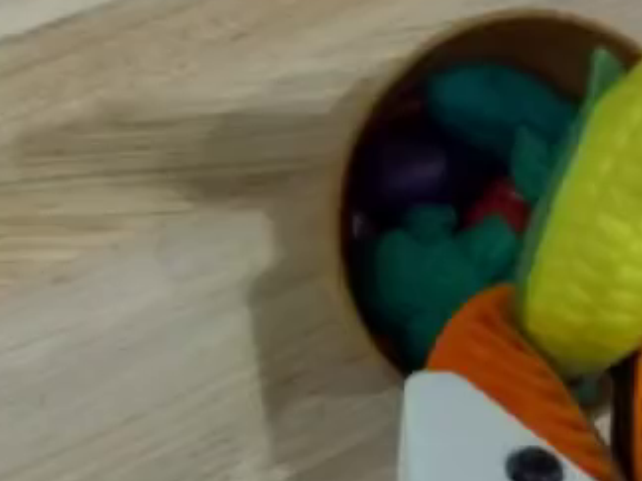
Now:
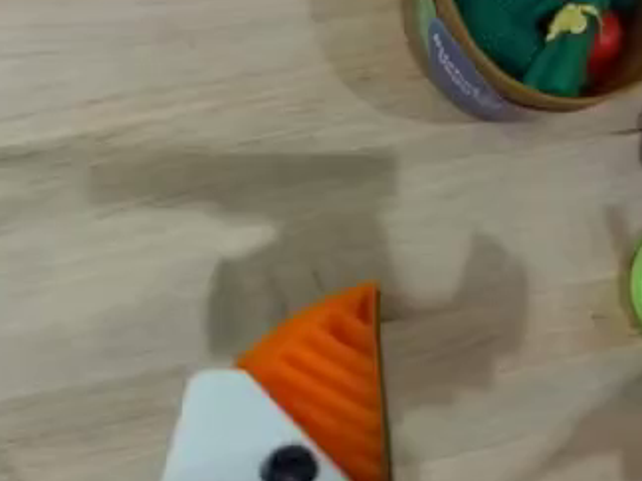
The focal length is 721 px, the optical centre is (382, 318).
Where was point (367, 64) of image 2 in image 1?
[284, 361]
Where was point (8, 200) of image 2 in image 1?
out of view
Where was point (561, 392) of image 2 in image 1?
out of view
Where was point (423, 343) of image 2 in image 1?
out of view
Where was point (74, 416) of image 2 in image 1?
out of view
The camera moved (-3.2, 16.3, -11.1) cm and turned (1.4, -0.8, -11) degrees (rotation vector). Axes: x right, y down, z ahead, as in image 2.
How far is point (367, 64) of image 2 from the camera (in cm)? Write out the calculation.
Same point in image 1: (284, 361)
Lens distortion: small
Without the rotation = (284, 361) rotated by (-1.4, 0.8, 11) degrees = (286, 360)
Shift in y = 360 - 64 = 296 px
Pixels from centre = 360 - 318 = 42 px
Depth = (focal length * move down - pixels from centre * move ahead) / shift = (721 * 16.3 - 42 * (-11.1)) / 296 = (11752.3 - (-466.2)) / 296 = 12218.5 / 296 = 41.3 cm
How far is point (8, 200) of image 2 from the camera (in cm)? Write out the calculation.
Same point in image 1: out of view, so can't triangulate
Depth by eye: about 38.0 cm
